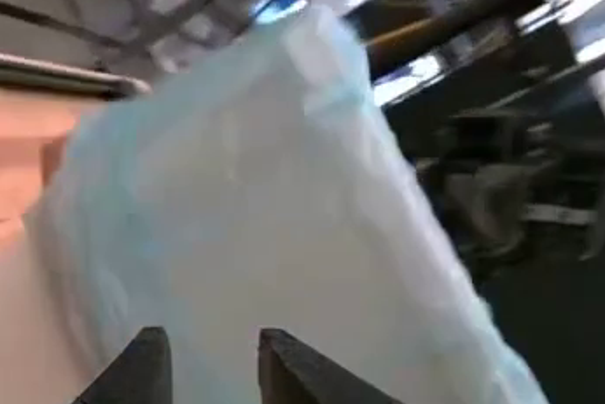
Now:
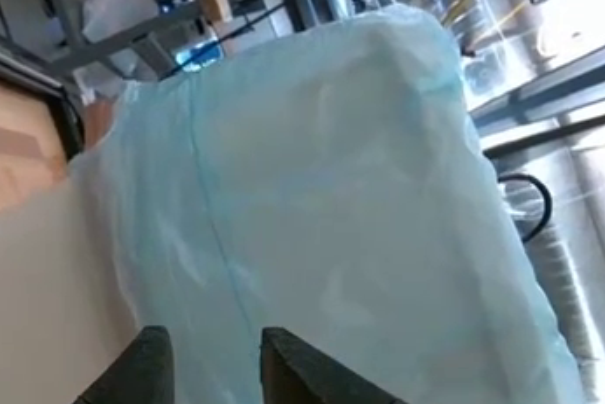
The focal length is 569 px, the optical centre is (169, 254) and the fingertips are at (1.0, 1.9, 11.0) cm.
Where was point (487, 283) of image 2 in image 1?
[426, 308]
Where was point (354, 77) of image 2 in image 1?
[259, 97]
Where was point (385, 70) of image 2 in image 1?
[289, 86]
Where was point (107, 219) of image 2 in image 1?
[59, 264]
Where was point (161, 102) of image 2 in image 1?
[98, 139]
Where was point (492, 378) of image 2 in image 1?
[441, 398]
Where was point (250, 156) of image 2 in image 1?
[174, 195]
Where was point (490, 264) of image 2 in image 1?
[422, 292]
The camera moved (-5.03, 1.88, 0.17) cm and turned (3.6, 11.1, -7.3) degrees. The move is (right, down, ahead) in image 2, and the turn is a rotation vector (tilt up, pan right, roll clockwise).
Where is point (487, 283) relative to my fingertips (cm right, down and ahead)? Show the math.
Match in image 1: (426, 308)
Lens distortion: small
Corrected for the turn = (426, 308) rotated by (-3.6, -11.1, 7.3) degrees = (294, 364)
Shift in x = 294 - 487 = -193 px
Pixels from centre = 294 - 169 = 125 px
Depth = (focal length * move right - pixels from centre * move ahead) / shift = (569 * (-5.03) - 125 * 0.17) / (-193) = (-2862.07 - 21.25) / (-193) = -2883.32 / (-193) = 14.9 cm
Right of the camera = (x - centre x) * depth / focal length = (487 - 169) * 14.9 / 569 = 8.3 cm
Down from the camera = (y - centre y) * depth / focal length = (283 - 254) * 14.9 / 569 = 0.8 cm
Offset = (right, down, depth) - fingertips = (8.3, 0.8, 14.9) - (1.0, 1.9, 11.0) = (7.3, -1.1, 3.9) cm
Between the fingers? no
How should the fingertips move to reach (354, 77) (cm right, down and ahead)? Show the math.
Match in image 1: (259, 97)
Lens distortion: small
Corrected for the turn = (259, 97) rotated by (-3.6, -11.1, 7.3) degrees = (164, 142)
Shift in x = 164 - 354 = -190 px
Pixels from centre = 164 - 169 = -5 px
Depth = (focal length * move right - pixels from centre * move ahead) / shift = (569 * (-5.03) - (-5) * 0.17) / (-190) = (-2862.07 - (-0.85)) / (-190) = -2861.22 / (-190) = 15.1 cm
Right of the camera = (x - centre x) * depth / focal length = (354 - 169) * 15.1 / 569 = 4.9 cm
Down from the camera = (y - centre y) * depth / focal length = (77 - 254) * 15.1 / 569 = -4.7 cm
Offset = (right, down, depth) - fingertips = (4.9, -4.7, 15.1) - (1.0, 1.9, 11.0) = (3.9, -6.6, 4.1) cm
Between the fingers? no
